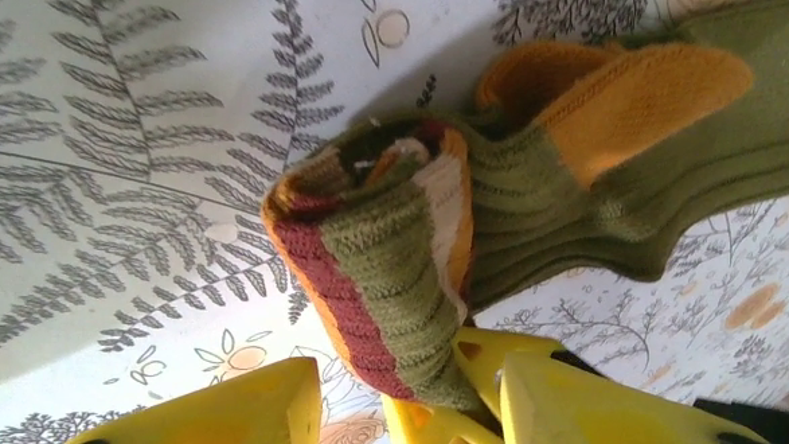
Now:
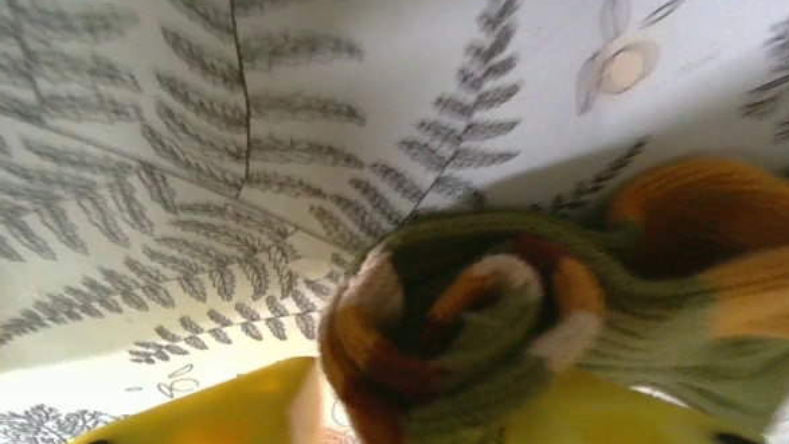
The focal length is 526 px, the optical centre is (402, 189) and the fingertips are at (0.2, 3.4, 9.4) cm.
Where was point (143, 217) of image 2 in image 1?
[81, 211]
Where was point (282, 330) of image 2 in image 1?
[219, 295]
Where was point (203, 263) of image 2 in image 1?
[137, 243]
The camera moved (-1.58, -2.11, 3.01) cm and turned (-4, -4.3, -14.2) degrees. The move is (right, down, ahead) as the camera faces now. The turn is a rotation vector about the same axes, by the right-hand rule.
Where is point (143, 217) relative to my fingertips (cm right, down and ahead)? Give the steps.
Match in image 1: (81, 211)
Lens distortion: small
With the camera's turn undone = (81, 211) rotated by (4, 4.3, 14.2) degrees = (140, 103)
Disparity in y = 103 − 217 = -114 px
Pixels from centre = 103 − 189 = -86 px
Depth = (focal length × move down − pixels from centre × move ahead) ÷ disparity = (526 × (-2.11) − (-86) × 3.01) ÷ (-114) = (-1109.86 − (-258.86)) ÷ (-114) = -851 ÷ (-114) = 7.5 cm
Right of the camera = (x − centre x) × depth ÷ focal length = (143 − 402) × 7.5 ÷ 526 = -3.7 cm
Down from the camera = (y − centre y) × depth ÷ focal length = (217 − 189) × 7.5 ÷ 526 = 0.4 cm
From the fingertips = (right, down, depth) − fingertips = (-3.7, 0.4, 7.5) − (0.2, 3.4, 9.4) = (-3.9, -3.0, -1.9) cm
Is that point where the fingertips would close? no
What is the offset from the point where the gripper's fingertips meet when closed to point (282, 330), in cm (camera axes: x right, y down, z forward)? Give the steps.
Match in image 1: (219, 295)
Lens distortion: small
With the camera's turn undone = (219, 295) rotated by (4, 4.3, 14.2) degrees = (248, 214)
Disparity in y = 214 − 330 = -116 px
Pixels from centre = 214 − 189 = 25 px
Depth = (focal length × move down − pixels from centre × move ahead) ÷ disparity = (526 × (-2.11) − 25 × 3.01) ÷ (-116) = (-1109.86 − 75.25) ÷ (-116) = -1185.11 ÷ (-116) = 10.2 cm
Right of the camera = (x − centre x) × depth ÷ focal length = (282 − 402) × 10.2 ÷ 526 = -2.3 cm
Down from the camera = (y − centre y) × depth ÷ focal length = (330 − 189) × 10.2 ÷ 526 = 2.7 cm
From the fingertips = (right, down, depth) − fingertips = (-2.3, 2.7, 10.2) − (0.2, 3.4, 9.4) = (-2.5, -0.7, 0.8) cm
Is that point where the fingertips would close? maybe
